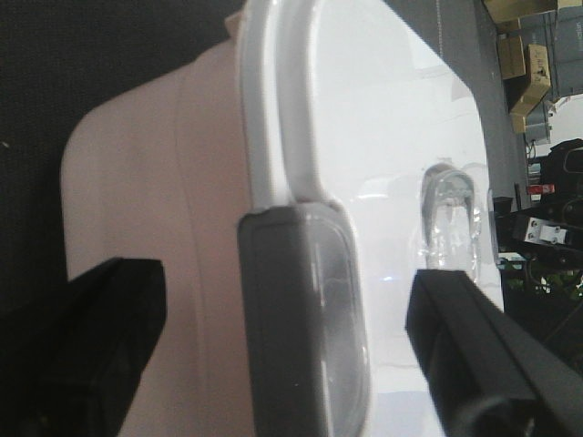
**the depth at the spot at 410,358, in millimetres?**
166 millimetres.

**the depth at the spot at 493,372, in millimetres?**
74 millimetres.

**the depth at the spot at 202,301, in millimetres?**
129 millimetres.

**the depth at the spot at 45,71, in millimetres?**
205 millimetres.

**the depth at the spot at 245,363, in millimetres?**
117 millimetres.

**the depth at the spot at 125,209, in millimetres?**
150 millimetres.

